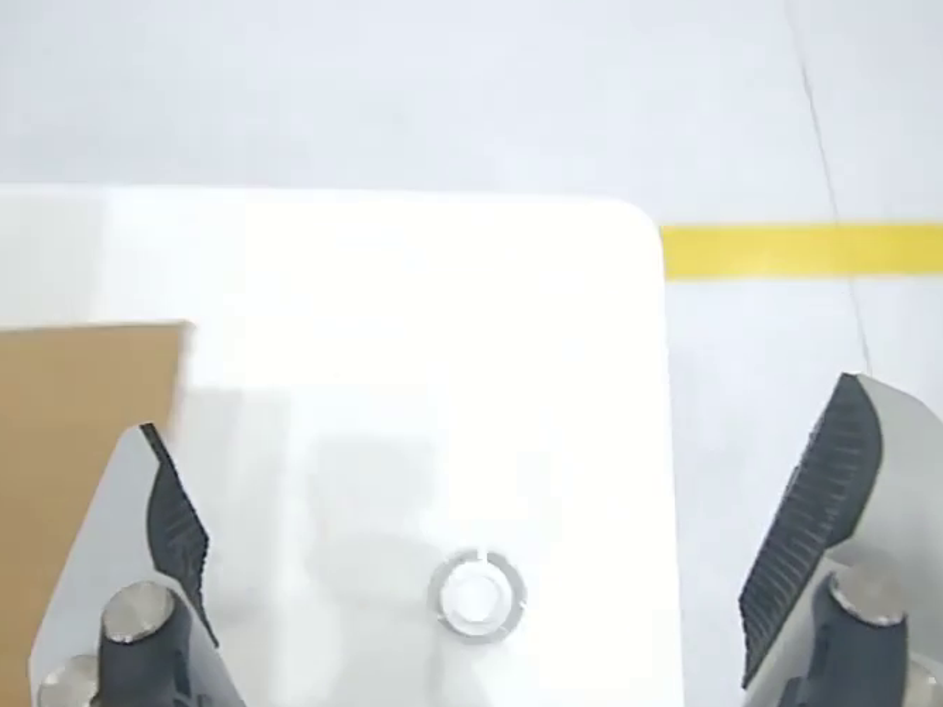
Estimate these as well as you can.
**How much distance separates the camera from the small round white fitting at (x=477, y=593)?**
Approximately 34.5 cm.

**Jaw opening for the small round white fitting at (x=477, y=593)?**
Approximately 4.9 cm.

